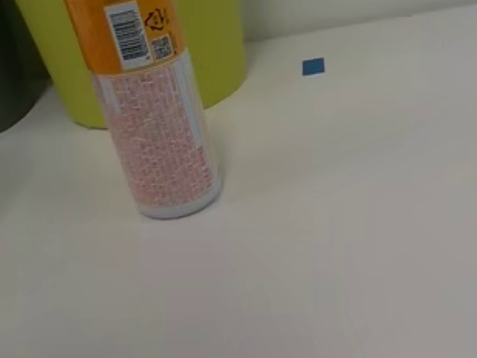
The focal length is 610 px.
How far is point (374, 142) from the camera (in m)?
0.381
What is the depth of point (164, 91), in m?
0.303
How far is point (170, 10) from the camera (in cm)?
29.5
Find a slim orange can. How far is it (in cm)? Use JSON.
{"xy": [145, 87], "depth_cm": 29.9}
